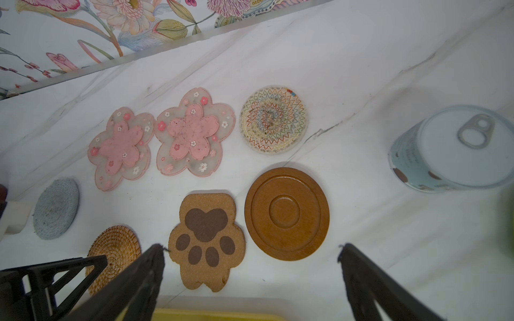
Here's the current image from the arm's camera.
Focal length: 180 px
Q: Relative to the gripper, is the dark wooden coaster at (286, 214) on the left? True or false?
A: False
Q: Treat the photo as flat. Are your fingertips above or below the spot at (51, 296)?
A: In the photo, the fingertips are above the spot at (51, 296).
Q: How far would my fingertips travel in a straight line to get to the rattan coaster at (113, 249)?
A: About 31.0 centimetres from the rattan coaster at (113, 249).
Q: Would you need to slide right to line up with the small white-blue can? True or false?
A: True
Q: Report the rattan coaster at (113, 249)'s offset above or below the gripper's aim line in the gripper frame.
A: The up/down offset of the rattan coaster at (113, 249) from the tool axis, in the gripper frame, is 17.6 centimetres down.
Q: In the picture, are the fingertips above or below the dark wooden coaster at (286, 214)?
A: The fingertips appear below the dark wooden coaster at (286, 214) in the picture.
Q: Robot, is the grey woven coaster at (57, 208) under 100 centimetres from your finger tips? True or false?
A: True
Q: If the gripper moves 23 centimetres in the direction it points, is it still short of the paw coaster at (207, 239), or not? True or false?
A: False
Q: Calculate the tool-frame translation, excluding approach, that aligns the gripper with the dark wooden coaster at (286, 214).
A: Shift 5.0 centimetres to the right and 8.8 centimetres down.
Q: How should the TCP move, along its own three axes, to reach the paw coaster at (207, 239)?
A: Measured from the fingertips in the gripper's frame, the paw coaster at (207, 239) lies 5.8 centimetres to the left, 13.1 centimetres down and 11.5 centimetres forward.
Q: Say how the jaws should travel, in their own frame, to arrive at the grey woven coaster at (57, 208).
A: The TCP reaches the grey woven coaster at (57, 208) after a tool-frame translation of 36.3 centimetres to the left, 15.6 centimetres down and 20.2 centimetres forward.
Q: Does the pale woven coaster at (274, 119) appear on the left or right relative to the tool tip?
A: Should be right.
